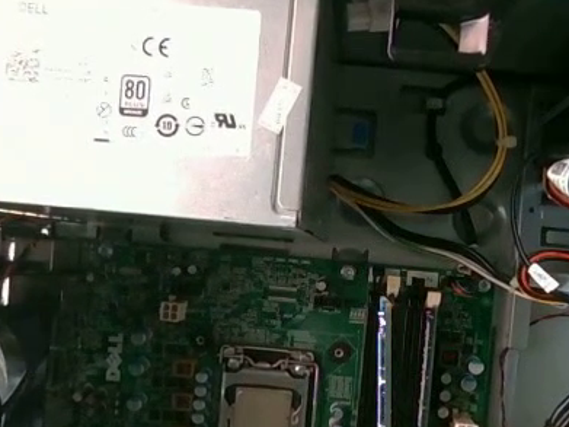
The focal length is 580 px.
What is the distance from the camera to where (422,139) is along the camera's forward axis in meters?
0.317

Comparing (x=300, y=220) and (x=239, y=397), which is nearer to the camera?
(x=300, y=220)

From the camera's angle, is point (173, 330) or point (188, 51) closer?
point (188, 51)

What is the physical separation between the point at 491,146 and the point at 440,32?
152 millimetres

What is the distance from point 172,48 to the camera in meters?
0.178

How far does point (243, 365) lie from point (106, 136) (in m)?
0.166

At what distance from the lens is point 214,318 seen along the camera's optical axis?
1.026 ft

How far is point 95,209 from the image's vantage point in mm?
177

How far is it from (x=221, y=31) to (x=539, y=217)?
0.205 metres

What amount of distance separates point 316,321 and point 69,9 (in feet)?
0.615

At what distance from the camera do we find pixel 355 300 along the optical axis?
0.304 m

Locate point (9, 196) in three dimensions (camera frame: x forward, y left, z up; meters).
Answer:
(0.181, 0.080, 0.005)

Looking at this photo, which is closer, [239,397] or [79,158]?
[79,158]

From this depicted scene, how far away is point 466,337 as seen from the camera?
29.5cm

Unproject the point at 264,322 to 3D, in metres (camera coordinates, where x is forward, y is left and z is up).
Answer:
(0.309, 0.011, -0.059)

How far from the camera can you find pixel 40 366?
26.8cm

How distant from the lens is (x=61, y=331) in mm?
323

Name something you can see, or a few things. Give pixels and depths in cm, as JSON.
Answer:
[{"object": "power supply", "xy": [90, 77], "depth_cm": 18.0}, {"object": "processor", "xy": [262, 418], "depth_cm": 29.9}]
